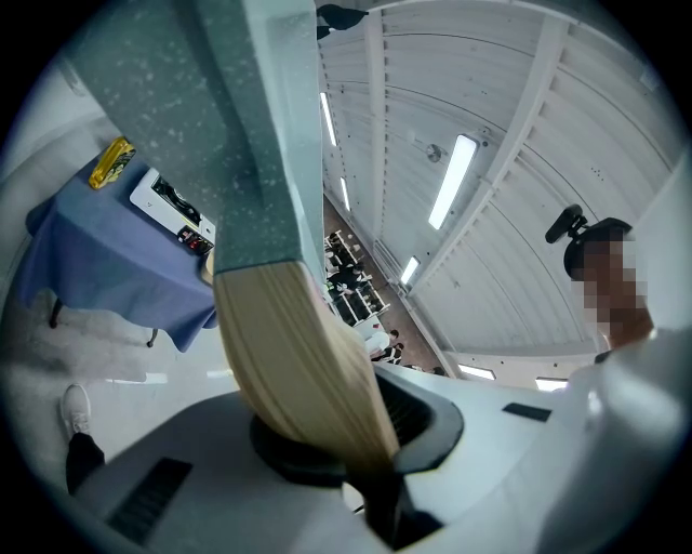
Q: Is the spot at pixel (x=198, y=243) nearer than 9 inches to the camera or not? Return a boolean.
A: false
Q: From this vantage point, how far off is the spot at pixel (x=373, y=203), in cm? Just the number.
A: 386.1
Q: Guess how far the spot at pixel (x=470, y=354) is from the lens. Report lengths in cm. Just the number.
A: 266.8
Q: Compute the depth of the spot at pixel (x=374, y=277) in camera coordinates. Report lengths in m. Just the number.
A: 4.495
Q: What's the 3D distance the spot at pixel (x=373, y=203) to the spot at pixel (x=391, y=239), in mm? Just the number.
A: 1032
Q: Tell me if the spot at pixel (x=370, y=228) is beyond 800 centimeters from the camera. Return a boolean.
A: false
